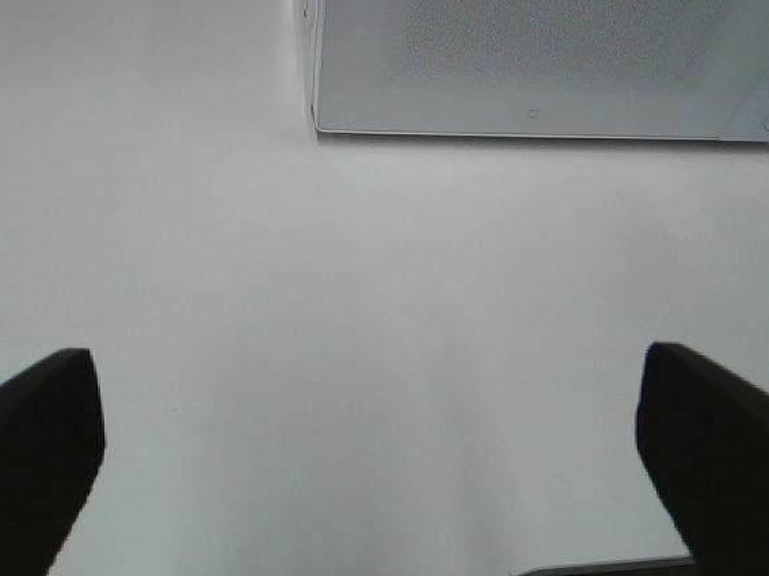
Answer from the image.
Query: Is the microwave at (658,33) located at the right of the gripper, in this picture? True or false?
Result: True.
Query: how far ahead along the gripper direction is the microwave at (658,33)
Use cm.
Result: 37.7 centimetres.
